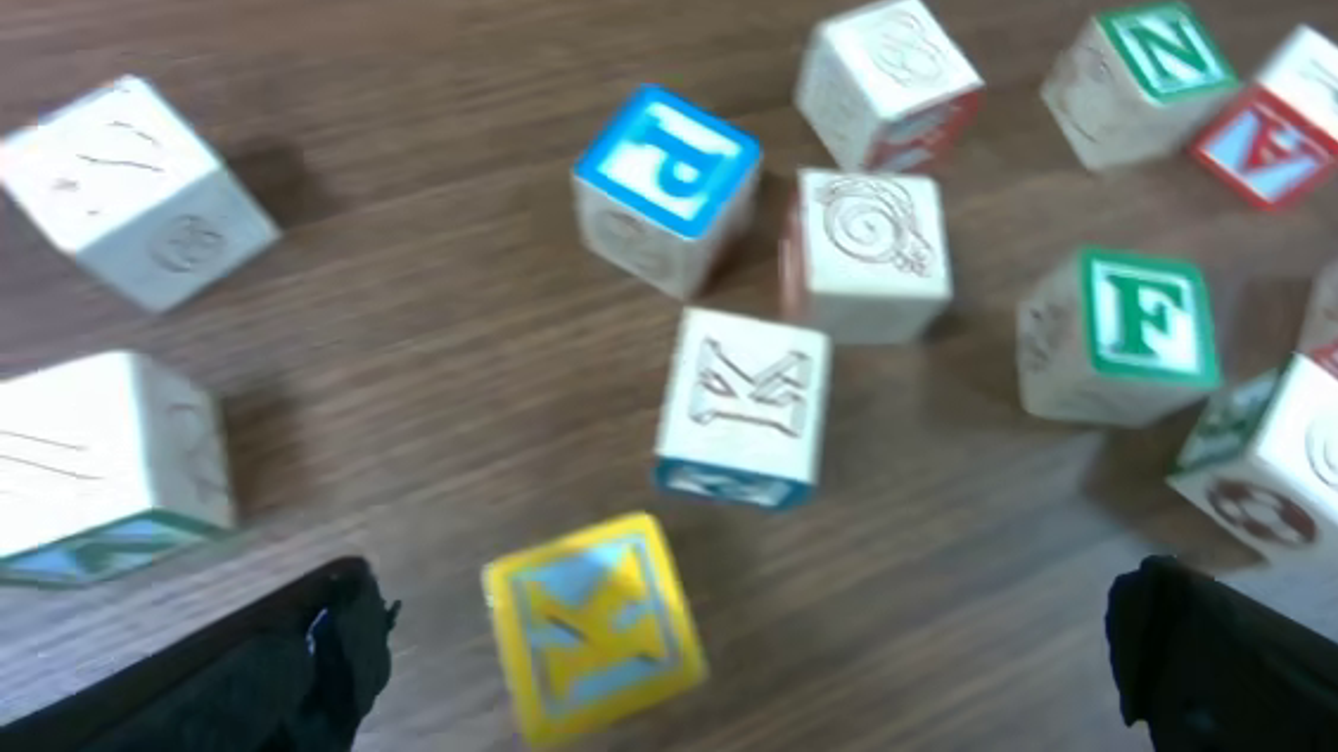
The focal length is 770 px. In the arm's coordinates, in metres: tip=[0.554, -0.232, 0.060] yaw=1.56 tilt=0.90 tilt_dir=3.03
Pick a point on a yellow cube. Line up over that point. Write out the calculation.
Yellow cube: pixel (594, 625)
Going straight down, the gripper lands at: (715, 634)
Gap right in the image ≈ -0.022 m
Gap up in the image ≈ 0.000 m
Image right, in the arm's axes = (cos(yaw), sin(yaw)) = (cos(1.56), sin(1.56)) = (0.011, 1.000)
Image up, in the arm's axes = (-sin(yaw), cos(yaw)) = (-1.000, 0.011)
Move = gap right * image right + gap up * image up = -0.022 * (0.011, 1.000) + 0.000 * (-1.000, 0.011) = (0.000, -0.022) m
Target = tip + move = (0.554, -0.232) + (0.000, -0.022) = (0.554, -0.254) m
Distance to move = sqrt(0.000^2 + (-0.022)^2) = 0.022 m
Lined up before moving (within 0.02 m)? 0.022 >= 0.02, so no
